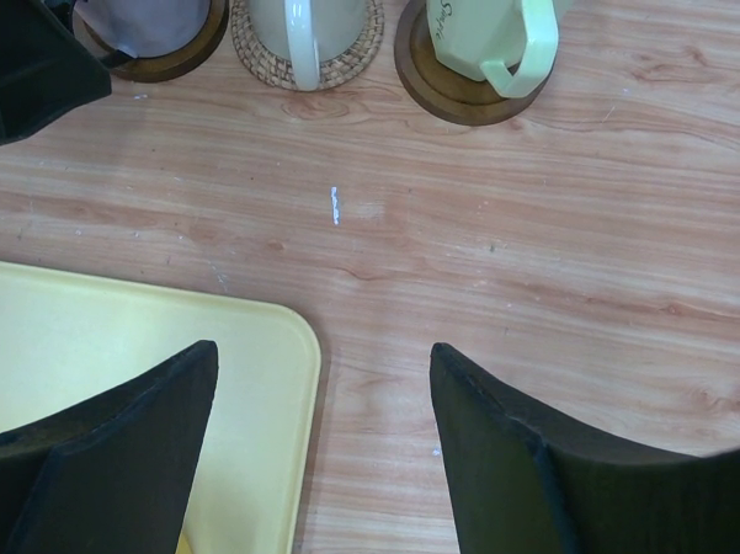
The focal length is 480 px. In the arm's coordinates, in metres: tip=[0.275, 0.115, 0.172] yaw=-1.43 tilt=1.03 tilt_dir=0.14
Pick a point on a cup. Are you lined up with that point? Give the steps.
Cup: at (482, 37)
Where the gripper would land if lowered straight down: (331, 365)
Error right in the picture ≈ 0.083 m
Error up in the picture ≈ 0.179 m
Picture right, in the arm's axes = (cos(yaw), sin(yaw)) = (cos(-1.43), sin(-1.43)) = (0.140, -0.990)
Picture up, in the arm's axes = (-sin(yaw), cos(yaw)) = (0.990, 0.140)
Move = error right · picture right + error up · picture up = 0.083 · (0.140, -0.990) + 0.179 · (0.990, 0.140) = (0.189, -0.057) m
New position = tip + move = (0.275, 0.115) + (0.189, -0.057) = (0.464, 0.058) m
Length of the move = √(0.189² + (-0.057)²) = 0.197 m
Lined up (within 0.02 m)? 0.197 ≥ 0.02, so no
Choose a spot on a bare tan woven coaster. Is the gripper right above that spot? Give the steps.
Bare tan woven coaster: at (270, 68)
Where the gripper would land if lowered straight down: (331, 365)
Error right in the picture ≈ -0.044 m
Error up in the picture ≈ 0.200 m
Picture right, in the arm's axes = (cos(yaw), sin(yaw)) = (cos(-1.43), sin(-1.43)) = (0.140, -0.990)
Picture up, in the arm's axes = (-sin(yaw), cos(yaw)) = (0.990, 0.140)
Move = error right · picture right + error up · picture up = -0.044 · (0.140, -0.990) + 0.200 · (0.990, 0.140) = (0.192, 0.072) m
New position = tip + move = (0.275, 0.115) + (0.192, 0.072) = (0.467, 0.187) m
Length of the move = √(0.192² + 0.072²) = 0.205 m
Lined up (within 0.02 m)? 0.205 ≥ 0.02, so no
